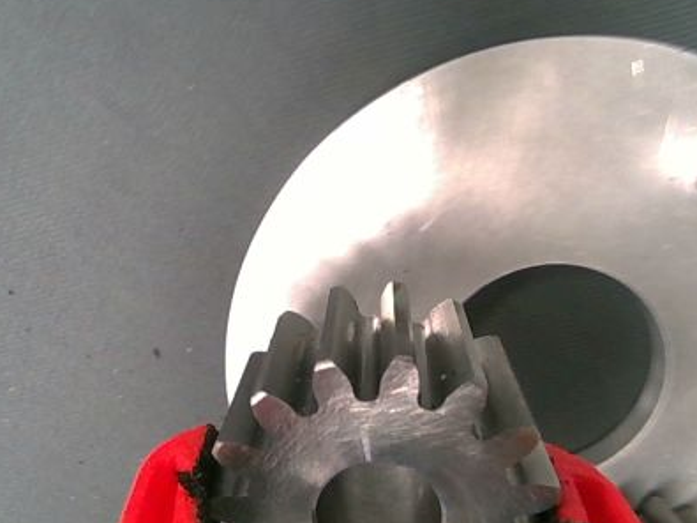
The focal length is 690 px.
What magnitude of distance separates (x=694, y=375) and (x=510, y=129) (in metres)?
0.065

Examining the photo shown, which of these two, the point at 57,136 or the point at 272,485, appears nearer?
the point at 272,485

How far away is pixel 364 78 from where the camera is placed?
5.34 inches

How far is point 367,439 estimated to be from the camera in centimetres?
7.8

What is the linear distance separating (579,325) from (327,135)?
0.067 meters

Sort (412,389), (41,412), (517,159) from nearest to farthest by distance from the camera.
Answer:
(412,389), (517,159), (41,412)

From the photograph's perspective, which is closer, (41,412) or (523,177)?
(523,177)

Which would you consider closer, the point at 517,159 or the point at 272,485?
the point at 272,485

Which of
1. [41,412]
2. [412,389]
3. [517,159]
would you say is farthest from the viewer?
[41,412]

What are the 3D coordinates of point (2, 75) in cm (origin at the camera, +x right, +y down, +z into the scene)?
(-6.9, -3.7, 13.3)

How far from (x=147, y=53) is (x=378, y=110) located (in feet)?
0.153

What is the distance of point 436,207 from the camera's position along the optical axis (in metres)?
0.134

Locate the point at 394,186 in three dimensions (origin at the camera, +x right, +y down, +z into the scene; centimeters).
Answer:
(0.9, -1.4, 13.3)

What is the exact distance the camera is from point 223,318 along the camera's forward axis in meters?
0.148

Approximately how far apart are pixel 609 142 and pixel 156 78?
0.088m

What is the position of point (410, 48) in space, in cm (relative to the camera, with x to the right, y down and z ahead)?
(1.2, -4.1, 13.5)

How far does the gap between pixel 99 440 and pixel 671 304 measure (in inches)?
5.04

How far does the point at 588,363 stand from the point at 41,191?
122mm

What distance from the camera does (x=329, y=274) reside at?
0.138 meters

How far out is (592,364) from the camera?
15.1cm

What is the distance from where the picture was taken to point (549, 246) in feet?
0.450

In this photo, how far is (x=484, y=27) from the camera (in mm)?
134

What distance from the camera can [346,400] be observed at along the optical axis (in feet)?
0.249
